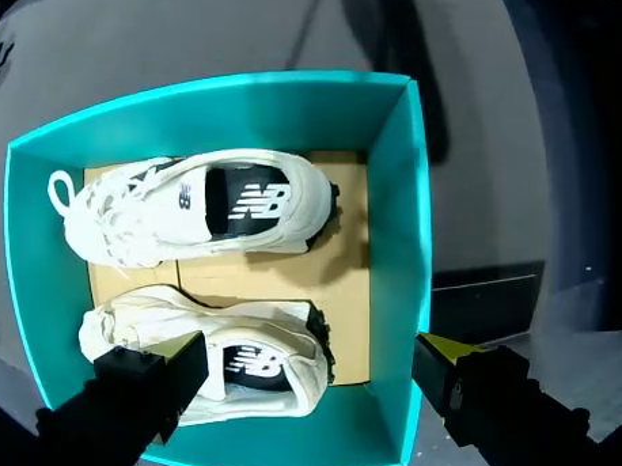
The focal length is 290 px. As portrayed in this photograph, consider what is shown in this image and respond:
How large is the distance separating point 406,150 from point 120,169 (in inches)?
10.20

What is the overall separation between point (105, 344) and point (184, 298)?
108 mm

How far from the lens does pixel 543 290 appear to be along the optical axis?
1.042 feet

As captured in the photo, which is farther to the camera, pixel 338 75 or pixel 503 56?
pixel 503 56

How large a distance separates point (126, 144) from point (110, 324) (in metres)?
0.181

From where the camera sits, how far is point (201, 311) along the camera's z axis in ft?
0.882

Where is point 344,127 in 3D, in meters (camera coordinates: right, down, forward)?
(0.027, -0.089, 0.230)

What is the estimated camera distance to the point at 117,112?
0.529 feet

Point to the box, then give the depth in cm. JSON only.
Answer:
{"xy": [394, 250], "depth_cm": 21.9}

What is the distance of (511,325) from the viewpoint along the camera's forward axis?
12.50 inches

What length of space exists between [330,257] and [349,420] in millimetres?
173

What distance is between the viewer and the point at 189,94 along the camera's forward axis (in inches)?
6.30

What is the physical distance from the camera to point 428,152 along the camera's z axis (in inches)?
11.92

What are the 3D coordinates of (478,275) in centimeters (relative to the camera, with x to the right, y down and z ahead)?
(20.8, 5.3, 31.2)

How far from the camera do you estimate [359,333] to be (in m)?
0.304

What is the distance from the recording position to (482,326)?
315 mm

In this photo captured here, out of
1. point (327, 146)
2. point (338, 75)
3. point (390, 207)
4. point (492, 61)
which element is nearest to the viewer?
point (338, 75)

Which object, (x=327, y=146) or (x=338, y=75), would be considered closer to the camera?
(x=338, y=75)
